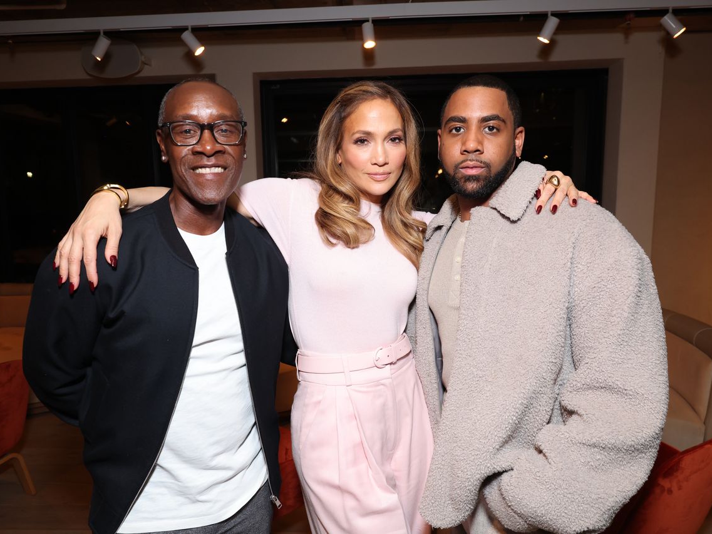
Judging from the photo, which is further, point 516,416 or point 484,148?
point 484,148

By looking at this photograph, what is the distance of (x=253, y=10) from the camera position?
2.90 m

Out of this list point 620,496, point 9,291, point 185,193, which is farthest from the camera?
point 9,291

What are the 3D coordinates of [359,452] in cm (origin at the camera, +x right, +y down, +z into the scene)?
(1, 52, 134)

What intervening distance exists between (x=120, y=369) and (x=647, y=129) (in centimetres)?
411

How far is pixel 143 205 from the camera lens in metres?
1.31

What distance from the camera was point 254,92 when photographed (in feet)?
13.0

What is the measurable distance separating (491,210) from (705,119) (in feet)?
11.9

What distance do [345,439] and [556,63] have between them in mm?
3678

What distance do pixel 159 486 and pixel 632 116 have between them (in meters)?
4.11

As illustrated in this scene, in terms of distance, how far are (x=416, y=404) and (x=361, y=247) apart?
0.50 meters

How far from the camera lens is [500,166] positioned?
1.32 m

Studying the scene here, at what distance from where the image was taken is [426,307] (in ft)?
4.64

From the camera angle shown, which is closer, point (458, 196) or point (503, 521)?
point (503, 521)

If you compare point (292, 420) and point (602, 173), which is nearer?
point (292, 420)

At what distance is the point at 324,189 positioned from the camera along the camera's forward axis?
1543 mm

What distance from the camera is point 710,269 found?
12.9 feet

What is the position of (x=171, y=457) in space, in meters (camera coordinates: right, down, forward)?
(-0.44, 0.46, 1.14)

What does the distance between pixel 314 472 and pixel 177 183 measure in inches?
34.4

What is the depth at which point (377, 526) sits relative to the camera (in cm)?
133

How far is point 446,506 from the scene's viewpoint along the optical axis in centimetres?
112

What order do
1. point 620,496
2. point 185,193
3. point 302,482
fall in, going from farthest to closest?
point 302,482 > point 185,193 > point 620,496

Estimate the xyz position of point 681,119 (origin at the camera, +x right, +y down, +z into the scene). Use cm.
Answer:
(256, -116, 383)
